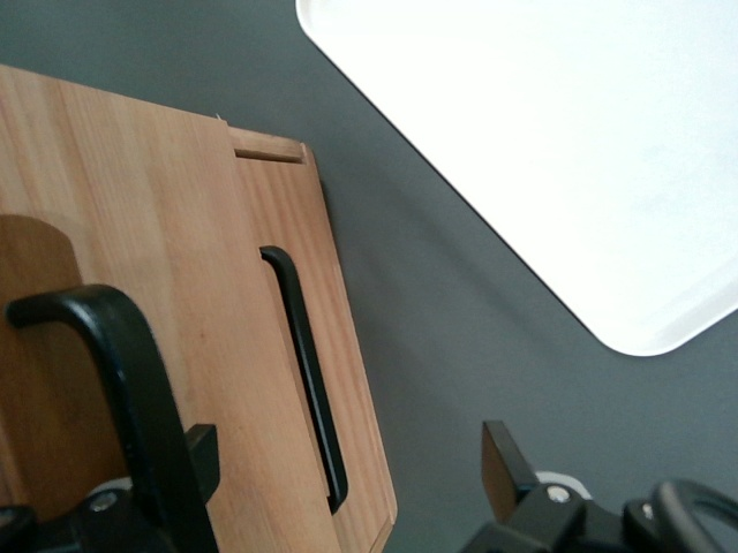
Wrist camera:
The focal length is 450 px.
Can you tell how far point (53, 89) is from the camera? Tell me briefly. It's about 13.5 cm away.
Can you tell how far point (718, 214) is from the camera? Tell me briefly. It's about 27.6 cm away.
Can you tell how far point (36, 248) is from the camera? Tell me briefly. It's about 12.4 cm away.
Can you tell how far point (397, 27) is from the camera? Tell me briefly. It's about 32.3 cm away.
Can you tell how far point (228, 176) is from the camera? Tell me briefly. It's about 20.6 cm away.
